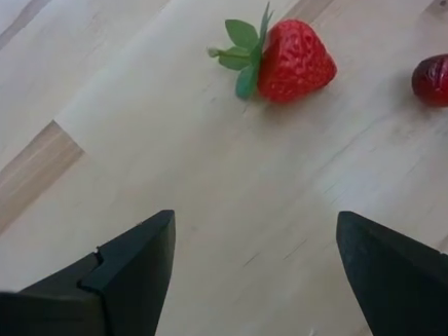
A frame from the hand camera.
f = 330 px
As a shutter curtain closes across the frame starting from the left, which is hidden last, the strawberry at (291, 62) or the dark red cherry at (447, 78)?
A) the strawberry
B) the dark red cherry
B) the dark red cherry
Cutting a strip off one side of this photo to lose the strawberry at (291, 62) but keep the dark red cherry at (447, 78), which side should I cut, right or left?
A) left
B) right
A) left
